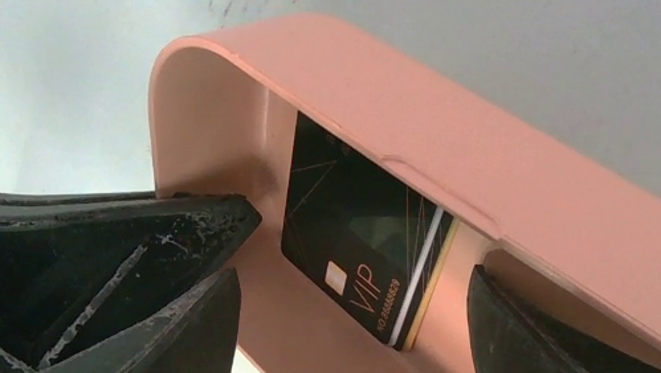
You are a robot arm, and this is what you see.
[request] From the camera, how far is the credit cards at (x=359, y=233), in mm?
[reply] Approx. 166 mm.
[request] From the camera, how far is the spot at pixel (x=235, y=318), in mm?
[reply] Approx. 143 mm.
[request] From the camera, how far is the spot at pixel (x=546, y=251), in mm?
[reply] Approx. 94 mm.
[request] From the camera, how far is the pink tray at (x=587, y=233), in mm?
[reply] Approx. 98 mm.
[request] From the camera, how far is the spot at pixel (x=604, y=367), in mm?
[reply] Approx. 83 mm.
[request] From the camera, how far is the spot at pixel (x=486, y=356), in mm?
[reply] Approx. 127 mm.
